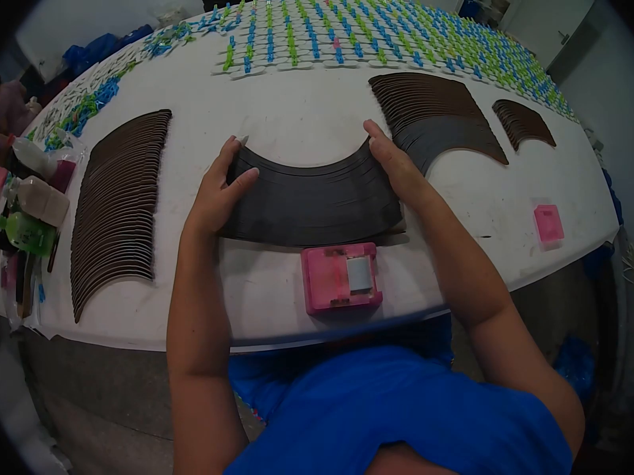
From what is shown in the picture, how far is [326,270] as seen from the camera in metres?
0.34

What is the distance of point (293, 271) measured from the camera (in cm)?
37.4

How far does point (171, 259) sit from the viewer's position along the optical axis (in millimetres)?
371

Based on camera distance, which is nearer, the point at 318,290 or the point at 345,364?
the point at 318,290

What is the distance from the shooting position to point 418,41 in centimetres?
53.8

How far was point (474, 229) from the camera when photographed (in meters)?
0.40

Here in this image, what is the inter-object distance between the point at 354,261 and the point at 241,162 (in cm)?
25.8

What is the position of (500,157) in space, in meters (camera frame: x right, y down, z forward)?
(0.437, -0.194, 0.435)

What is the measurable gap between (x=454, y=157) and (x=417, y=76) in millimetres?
251

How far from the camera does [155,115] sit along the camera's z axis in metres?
0.43

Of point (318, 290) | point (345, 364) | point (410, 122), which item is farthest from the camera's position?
point (410, 122)

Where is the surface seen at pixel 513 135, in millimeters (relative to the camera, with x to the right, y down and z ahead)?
(526, -280, 449)

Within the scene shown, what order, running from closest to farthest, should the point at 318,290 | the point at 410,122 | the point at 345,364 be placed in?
the point at 318,290 → the point at 345,364 → the point at 410,122

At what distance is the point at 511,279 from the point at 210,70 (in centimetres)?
86.7

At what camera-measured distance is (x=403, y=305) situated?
1.181 feet

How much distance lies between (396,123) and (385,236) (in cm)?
24.1

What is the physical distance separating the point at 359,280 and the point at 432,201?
0.16 m

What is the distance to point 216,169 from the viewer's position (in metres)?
0.33

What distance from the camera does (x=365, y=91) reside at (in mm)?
472

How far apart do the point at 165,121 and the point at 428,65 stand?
0.70 metres

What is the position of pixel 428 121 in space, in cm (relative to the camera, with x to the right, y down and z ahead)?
(23.7, -24.9, 43.6)
